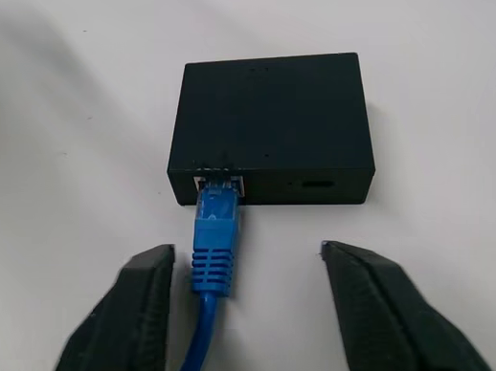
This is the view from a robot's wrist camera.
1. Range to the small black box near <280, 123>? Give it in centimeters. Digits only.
10.7
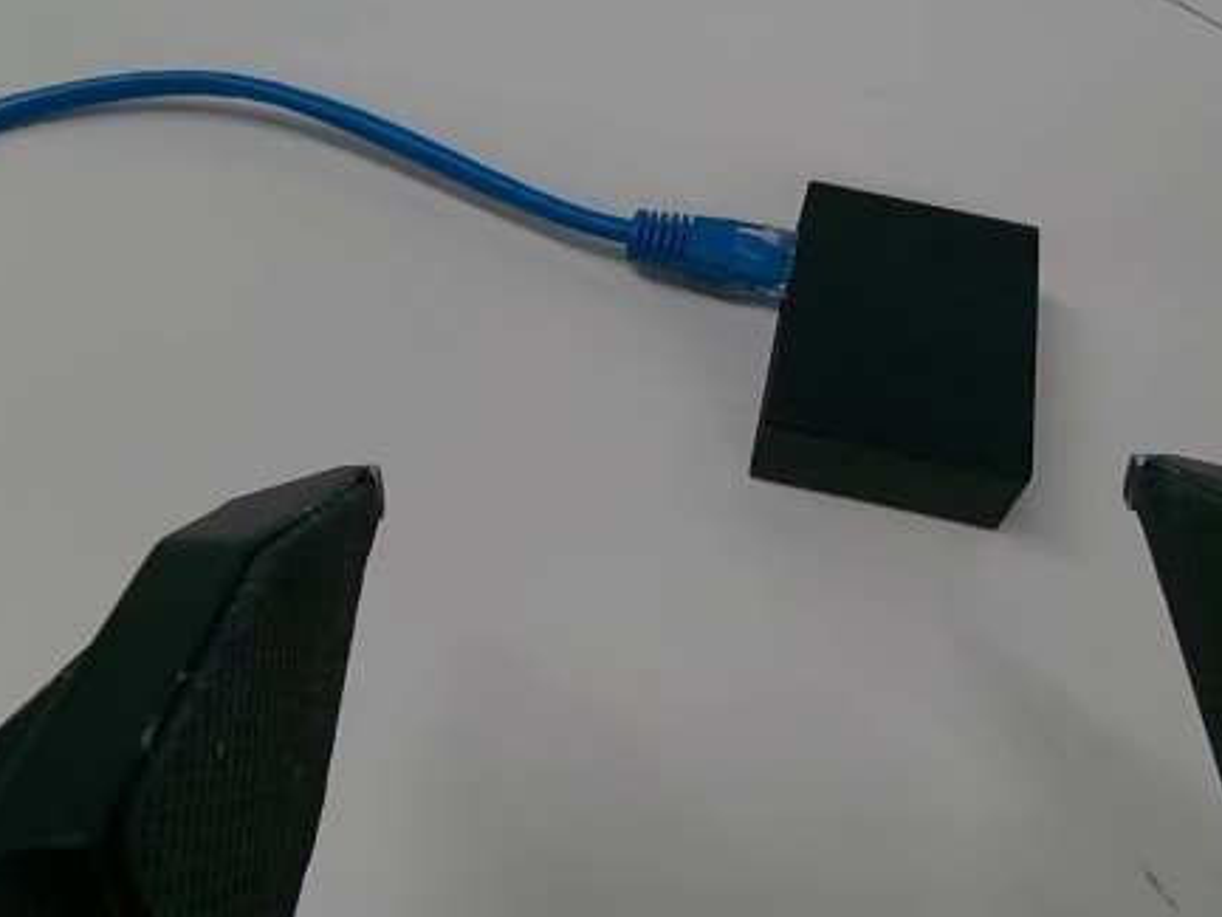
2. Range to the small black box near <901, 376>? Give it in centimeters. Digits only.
16.9
